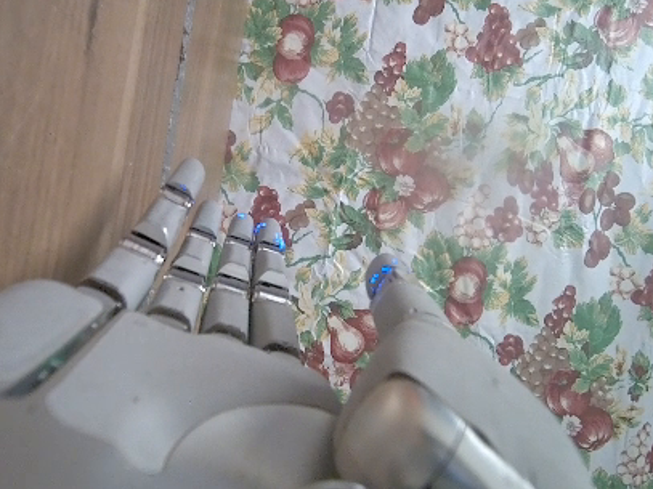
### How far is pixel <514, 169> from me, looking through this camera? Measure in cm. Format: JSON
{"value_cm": 58.5}

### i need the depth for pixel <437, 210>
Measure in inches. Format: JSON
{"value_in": 22.3}

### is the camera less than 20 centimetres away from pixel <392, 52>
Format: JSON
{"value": false}

